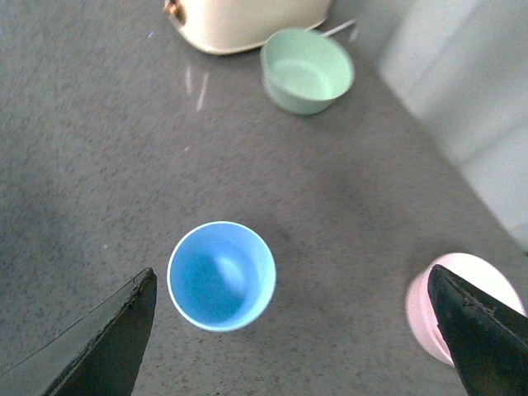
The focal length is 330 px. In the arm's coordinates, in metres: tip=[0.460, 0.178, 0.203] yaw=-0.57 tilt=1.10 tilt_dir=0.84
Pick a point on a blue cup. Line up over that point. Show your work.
Blue cup: at (220, 272)
Going straight down, the gripper lands at: (190, 356)
Gap right in the picture ≈ 0.019 m
Gap up in the picture ≈ 0.075 m
Picture right, in the arm's axes = (cos(yaw), sin(yaw)) = (cos(-0.57), sin(-0.57)) = (0.842, -0.540)
Picture up, in the arm's axes = (-sin(yaw), cos(yaw)) = (0.540, 0.842)
Move = gap right · picture right + gap up · picture up = 0.019 · (0.842, -0.540) + 0.075 · (0.540, 0.842) = (0.056, 0.053) m
New position = tip + move = (0.460, 0.178) + (0.056, 0.053) = (0.516, 0.231) m
Distance to move = √(0.056² + 0.053²) = 0.077 m
Already lined up (within 0.02 m)? 0.077 ≥ 0.02, so no
